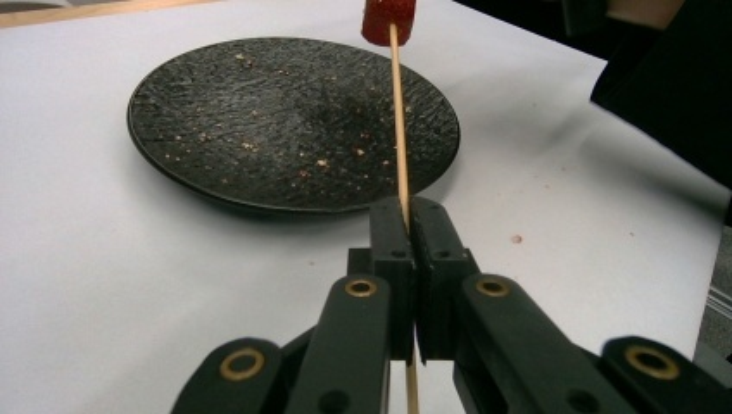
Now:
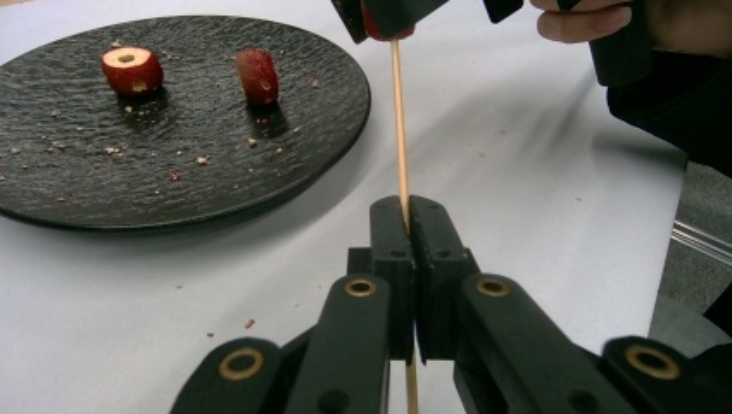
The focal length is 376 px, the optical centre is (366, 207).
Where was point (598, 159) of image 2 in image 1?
[648, 203]
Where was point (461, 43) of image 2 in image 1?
[524, 87]
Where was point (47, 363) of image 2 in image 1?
[217, 307]
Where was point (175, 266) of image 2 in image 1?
[304, 246]
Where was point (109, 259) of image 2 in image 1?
[251, 234]
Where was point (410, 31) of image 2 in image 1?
moved
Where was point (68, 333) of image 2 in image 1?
[228, 287]
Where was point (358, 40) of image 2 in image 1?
moved
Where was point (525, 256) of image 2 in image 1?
[588, 275]
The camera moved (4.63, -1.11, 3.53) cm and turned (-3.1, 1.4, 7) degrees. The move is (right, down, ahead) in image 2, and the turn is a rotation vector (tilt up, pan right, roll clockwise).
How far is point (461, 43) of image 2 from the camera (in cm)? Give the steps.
Match in image 1: (524, 87)
Lens distortion: small
Without the rotation = (524, 87) rotated by (3.1, -1.4, -7) degrees = (499, 47)
Shift in x = 499 - 461 = 38 px
Pixels from centre = 499 - 366 = 133 px
Depth = (focal length · move right - pixels from centre · move ahead) / shift = (376 · 4.63 - 133 · 3.53) / 38 = (1740.88 - 469.49) / 38 = 1271.39 / 38 = 33.5 cm
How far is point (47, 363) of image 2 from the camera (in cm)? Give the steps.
Match in image 1: (217, 307)
Lens distortion: small
Without the rotation = (217, 307) rotated by (3.1, -1.4, -7) degrees = (221, 304)
Shift in x = 221 - 47 = 174 px
Pixels from centre = 221 - 366 = -145 px
Depth = (focal length · move right - pixels from centre · move ahead) / shift = (376 · 4.63 - (-145) · 3.53) / 174 = (1740.88 - (-511.85)) / 174 = 2252.73 / 174 = 12.9 cm
